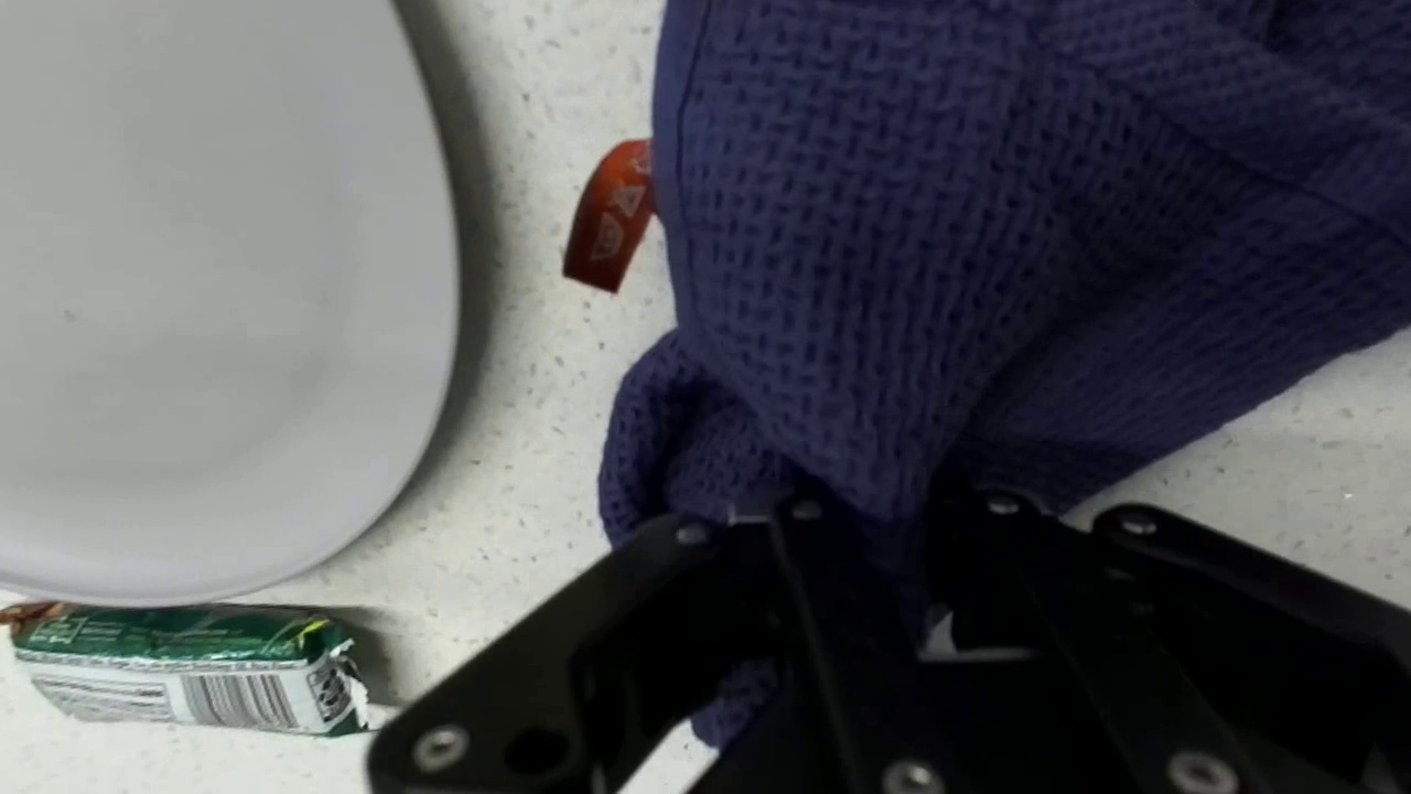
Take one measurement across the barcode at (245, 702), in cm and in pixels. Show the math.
Real span: about 3.2 cm
Opposite edges: (187, 702), (288, 702)
Span in the image = 288 - 187 = 101 px
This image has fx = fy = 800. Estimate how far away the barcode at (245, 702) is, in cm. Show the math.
Depth = focal length * real span / span in the image = 800 * 3.2 / 101 = 25.3 cm
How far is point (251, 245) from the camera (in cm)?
19.8
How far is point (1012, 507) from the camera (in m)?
0.126
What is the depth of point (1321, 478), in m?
0.204
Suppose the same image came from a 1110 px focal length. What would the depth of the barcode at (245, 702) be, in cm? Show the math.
Depth = focal length * real span / span in the image = 1110 * 3.2 / 101 = 35.2 cm
